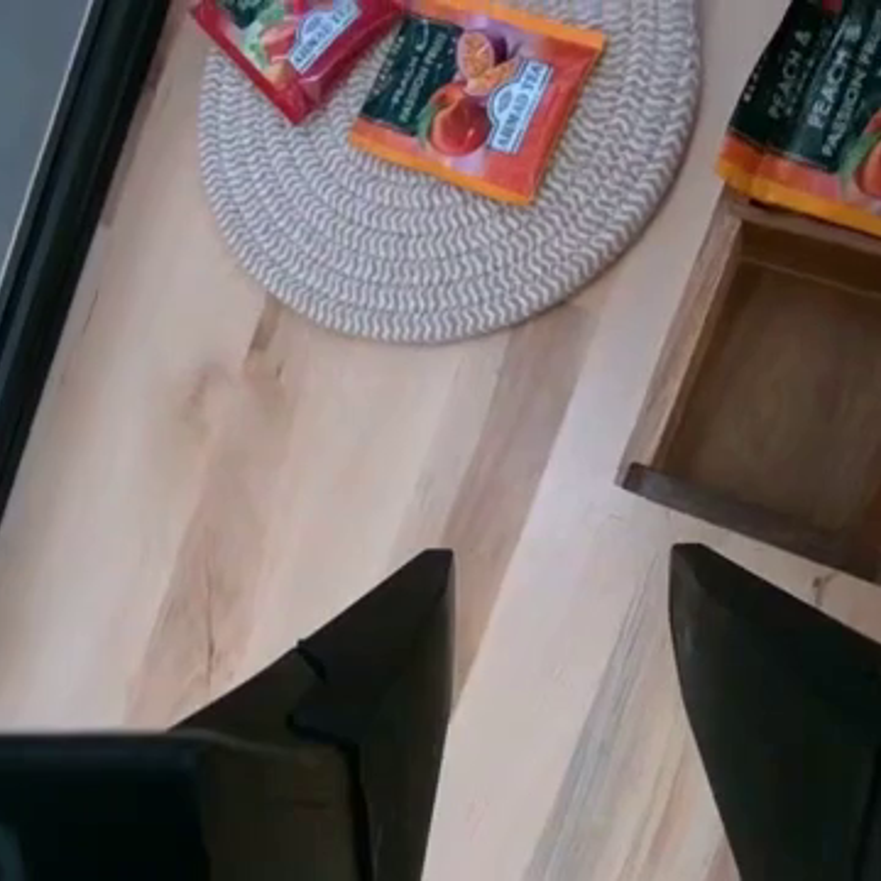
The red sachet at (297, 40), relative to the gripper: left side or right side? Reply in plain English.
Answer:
I'd say left.
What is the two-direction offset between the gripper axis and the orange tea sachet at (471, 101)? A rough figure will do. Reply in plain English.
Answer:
It's 0.02 meters left and 0.08 meters up.
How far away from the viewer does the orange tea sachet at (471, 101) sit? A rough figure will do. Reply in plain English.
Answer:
Estimated at 0.28 meters.
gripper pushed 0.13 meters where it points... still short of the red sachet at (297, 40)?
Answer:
Yes
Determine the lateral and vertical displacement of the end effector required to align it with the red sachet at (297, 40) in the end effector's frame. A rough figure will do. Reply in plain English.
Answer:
Shift 0.09 meters left and 0.10 meters up.
